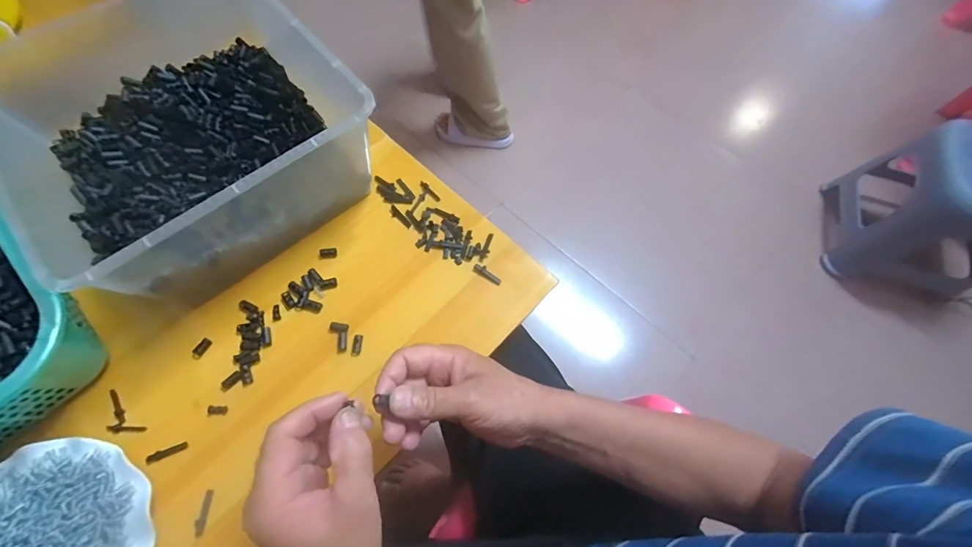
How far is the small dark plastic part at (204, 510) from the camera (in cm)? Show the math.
Edge pixels: (210, 489), (197, 537)
Physical span ≈ 4.5 cm
Span in the image = sqrt((210 - 197)^2 + (537 - 489)^2) = 50 px
Focal length ≈ 410 px
Depth = focal length * physical span / span in the image = 410 * 4.5 / 50 = 36.9 cm
